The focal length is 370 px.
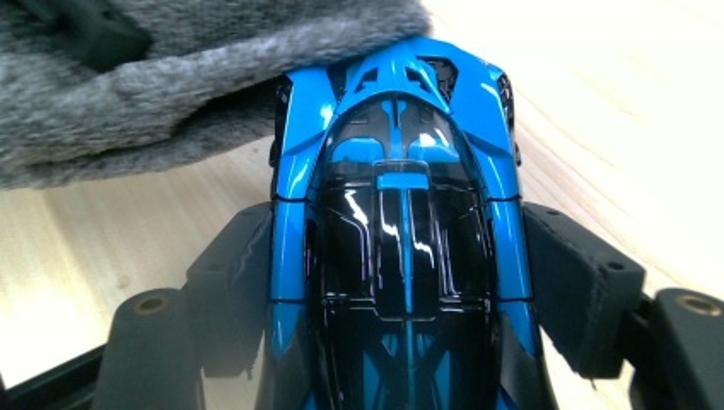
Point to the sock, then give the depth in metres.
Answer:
[154, 77], 0.103 metres

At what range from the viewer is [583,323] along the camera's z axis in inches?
2.69

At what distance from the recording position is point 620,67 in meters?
0.212

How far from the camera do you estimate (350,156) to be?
0.084 metres

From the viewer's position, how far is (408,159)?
0.083m

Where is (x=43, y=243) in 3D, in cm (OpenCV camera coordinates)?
(-15.0, 1.8, 17.3)

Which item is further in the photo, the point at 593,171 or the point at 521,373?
the point at 593,171

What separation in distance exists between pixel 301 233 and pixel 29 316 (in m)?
0.160

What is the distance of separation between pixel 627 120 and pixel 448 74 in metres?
0.158

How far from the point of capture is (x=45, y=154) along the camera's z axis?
0.102 meters

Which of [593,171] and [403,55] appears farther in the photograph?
[593,171]

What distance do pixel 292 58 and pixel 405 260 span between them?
0.056m

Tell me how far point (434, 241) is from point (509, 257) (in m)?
0.018

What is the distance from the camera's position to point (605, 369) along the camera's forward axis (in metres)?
0.069

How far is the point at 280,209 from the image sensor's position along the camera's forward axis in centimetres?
8.1

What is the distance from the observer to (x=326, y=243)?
77mm

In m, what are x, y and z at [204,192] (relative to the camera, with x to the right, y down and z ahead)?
(-0.078, -0.006, 0.183)

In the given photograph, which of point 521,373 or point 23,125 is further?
point 23,125
